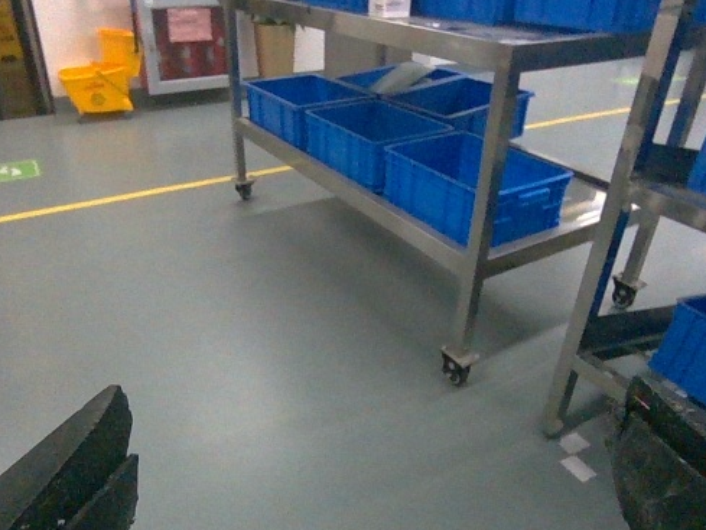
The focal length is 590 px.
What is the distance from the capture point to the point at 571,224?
162.6 cm

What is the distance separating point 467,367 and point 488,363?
6.21 inches

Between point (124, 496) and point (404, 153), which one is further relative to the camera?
point (404, 153)

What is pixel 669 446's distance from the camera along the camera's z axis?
0.086 meters

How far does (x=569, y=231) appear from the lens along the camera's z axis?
1.593m

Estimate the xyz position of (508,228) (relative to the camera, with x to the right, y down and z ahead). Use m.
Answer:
(0.387, -0.090, 1.482)

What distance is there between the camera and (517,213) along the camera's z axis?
1473 millimetres

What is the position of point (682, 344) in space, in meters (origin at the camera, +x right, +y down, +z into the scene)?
(0.673, 0.164, 1.222)

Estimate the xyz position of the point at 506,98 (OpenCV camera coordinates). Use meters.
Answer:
(0.312, -0.341, 1.219)

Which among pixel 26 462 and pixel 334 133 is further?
pixel 334 133

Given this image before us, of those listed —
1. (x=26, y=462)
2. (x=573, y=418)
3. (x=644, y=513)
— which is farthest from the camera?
(x=573, y=418)

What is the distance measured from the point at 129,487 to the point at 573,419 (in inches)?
61.71

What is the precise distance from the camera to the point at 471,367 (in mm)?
1669

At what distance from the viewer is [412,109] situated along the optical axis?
2.066 meters

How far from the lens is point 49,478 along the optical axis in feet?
0.242

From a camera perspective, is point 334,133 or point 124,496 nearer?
point 124,496

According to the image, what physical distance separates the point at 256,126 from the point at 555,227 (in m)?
1.274

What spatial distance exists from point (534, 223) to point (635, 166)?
1.470ft

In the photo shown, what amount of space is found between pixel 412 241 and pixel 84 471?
4.993 ft

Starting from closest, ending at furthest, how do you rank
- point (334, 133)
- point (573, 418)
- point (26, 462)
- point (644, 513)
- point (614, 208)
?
point (26, 462) < point (644, 513) < point (614, 208) < point (573, 418) < point (334, 133)

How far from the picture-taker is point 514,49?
1179mm

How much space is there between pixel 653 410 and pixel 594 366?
130.2 cm

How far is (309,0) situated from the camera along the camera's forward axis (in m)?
2.007
